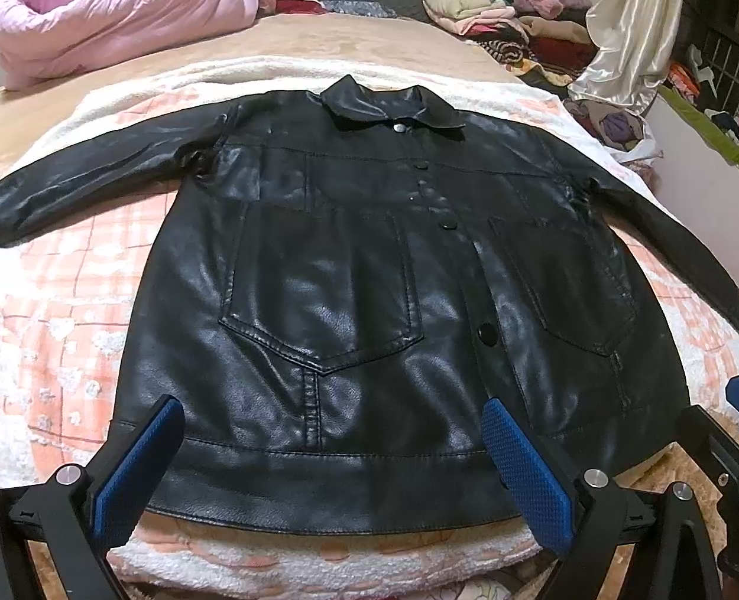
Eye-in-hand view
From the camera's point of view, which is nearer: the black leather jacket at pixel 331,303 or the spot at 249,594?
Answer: the spot at 249,594
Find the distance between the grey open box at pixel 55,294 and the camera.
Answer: I can't spot any grey open box.
